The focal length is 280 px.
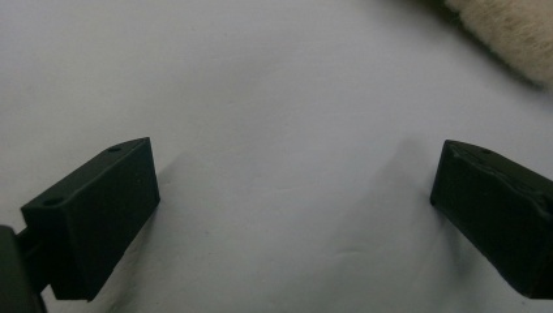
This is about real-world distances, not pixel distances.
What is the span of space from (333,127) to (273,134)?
2.4 centimetres

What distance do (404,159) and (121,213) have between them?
95 millimetres

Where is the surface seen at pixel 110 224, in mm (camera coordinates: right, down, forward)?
(-39, 16, 66)

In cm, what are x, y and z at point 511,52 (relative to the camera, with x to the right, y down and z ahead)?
(10.2, -4.5, 12.2)

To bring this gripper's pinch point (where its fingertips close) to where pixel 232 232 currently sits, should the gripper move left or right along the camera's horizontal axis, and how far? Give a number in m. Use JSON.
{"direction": "left", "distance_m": 0.024}

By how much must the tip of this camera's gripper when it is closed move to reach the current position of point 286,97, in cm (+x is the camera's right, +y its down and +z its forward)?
(-0.6, -2.6, 0.5)

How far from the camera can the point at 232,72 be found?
0.121 metres

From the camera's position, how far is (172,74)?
0.119 m

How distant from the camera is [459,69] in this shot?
125 mm

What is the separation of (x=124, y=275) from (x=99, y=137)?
0.052m

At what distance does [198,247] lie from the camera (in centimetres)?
9.1

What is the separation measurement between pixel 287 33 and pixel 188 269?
0.107m

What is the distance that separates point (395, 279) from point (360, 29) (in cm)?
10.9

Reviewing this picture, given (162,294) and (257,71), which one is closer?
(162,294)

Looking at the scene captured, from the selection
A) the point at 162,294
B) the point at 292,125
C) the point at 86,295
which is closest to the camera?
the point at 86,295

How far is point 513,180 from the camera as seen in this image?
0.200ft

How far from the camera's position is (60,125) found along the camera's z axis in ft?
0.354

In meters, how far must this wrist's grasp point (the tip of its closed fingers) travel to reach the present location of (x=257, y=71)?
0.044

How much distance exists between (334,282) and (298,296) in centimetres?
1.2

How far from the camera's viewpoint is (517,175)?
6.3 cm

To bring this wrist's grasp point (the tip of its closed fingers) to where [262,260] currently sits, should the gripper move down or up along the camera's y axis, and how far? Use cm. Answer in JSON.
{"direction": "down", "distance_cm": 3.1}

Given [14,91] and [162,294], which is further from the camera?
[14,91]

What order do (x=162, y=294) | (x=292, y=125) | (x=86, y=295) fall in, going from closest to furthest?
(x=86, y=295) → (x=162, y=294) → (x=292, y=125)

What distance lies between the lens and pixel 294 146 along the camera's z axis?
0.351 ft

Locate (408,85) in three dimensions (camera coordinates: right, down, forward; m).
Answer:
(0.057, -0.031, 0.121)

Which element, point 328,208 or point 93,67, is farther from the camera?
point 93,67

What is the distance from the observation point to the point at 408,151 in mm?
108
